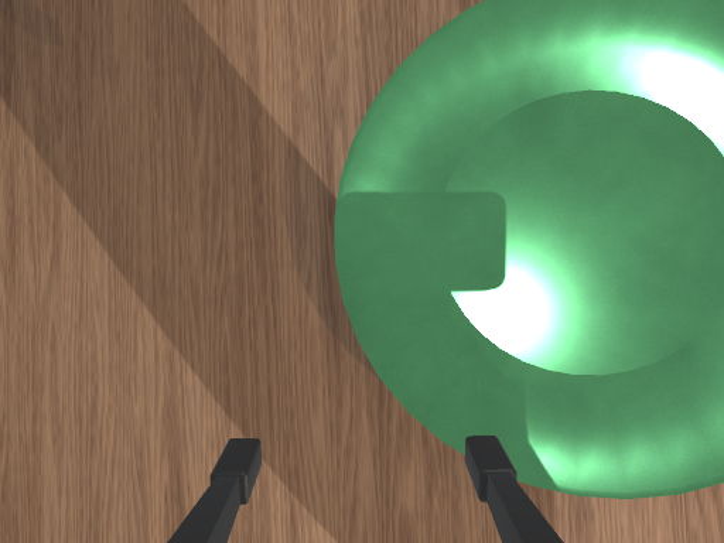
1. what is distance of the plate at pixel (550, 239) to the camera
Tell me briefly.
Close to 211 mm.
2. please estimate depth for the surface at (661, 106)
Tell me briefly.
Roughly 203 mm.
3. Calculate the distance from the surface at (234, 253) to the plate at pixel (550, 239). Answer in a sentence.
I'd say 159 mm.
4. i need the depth for the surface at (369, 198)
Answer in a sentence.
It's about 220 mm away.
